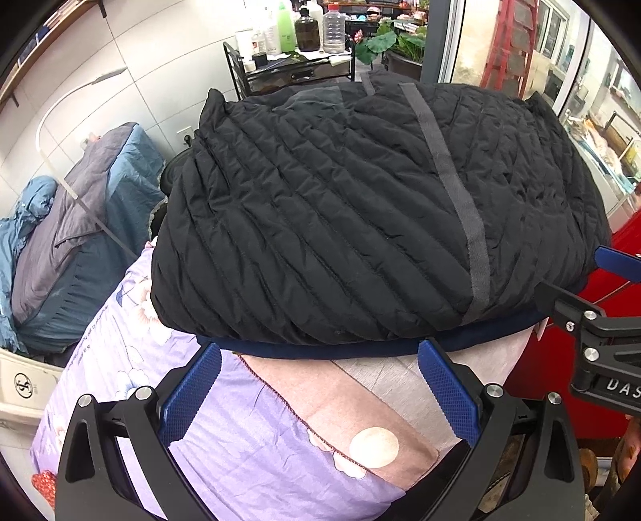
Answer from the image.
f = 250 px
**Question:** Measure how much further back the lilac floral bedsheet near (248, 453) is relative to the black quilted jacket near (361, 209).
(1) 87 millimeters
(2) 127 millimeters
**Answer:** (2) 127 millimeters

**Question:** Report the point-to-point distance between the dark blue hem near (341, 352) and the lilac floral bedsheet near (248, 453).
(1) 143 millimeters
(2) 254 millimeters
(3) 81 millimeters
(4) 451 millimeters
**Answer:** (2) 254 millimeters

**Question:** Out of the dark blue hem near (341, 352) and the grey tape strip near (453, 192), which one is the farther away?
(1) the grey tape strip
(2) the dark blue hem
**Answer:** (2) the dark blue hem

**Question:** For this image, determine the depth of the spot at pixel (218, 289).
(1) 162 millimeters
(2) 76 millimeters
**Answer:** (1) 162 millimeters

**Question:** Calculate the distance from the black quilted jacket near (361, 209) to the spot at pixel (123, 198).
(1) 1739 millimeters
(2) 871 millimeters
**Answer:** (2) 871 millimeters

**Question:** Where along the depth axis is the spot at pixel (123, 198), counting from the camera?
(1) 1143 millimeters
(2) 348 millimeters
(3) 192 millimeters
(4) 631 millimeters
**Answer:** (4) 631 millimeters

